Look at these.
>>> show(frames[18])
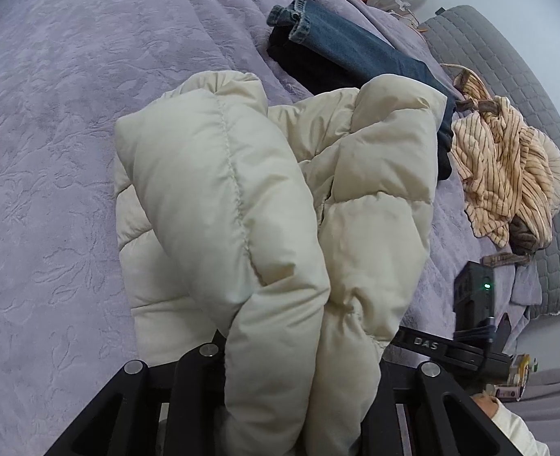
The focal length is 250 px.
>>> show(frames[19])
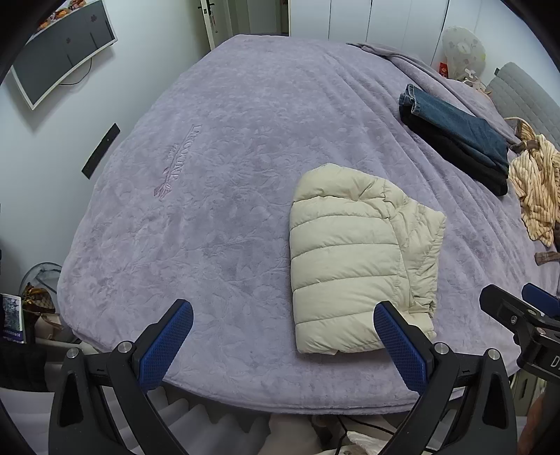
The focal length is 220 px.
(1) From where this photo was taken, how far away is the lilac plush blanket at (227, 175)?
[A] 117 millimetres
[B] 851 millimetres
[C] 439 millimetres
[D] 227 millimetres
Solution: [C] 439 millimetres
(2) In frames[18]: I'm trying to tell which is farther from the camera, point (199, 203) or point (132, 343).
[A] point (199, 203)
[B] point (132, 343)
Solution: [B] point (132, 343)
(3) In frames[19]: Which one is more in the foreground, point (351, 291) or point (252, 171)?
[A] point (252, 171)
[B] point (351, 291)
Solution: [B] point (351, 291)
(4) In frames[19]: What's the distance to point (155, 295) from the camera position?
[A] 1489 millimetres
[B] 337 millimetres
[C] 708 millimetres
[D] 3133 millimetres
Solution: [B] 337 millimetres
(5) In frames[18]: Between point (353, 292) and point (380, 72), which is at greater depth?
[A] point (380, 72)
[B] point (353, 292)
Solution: [A] point (380, 72)
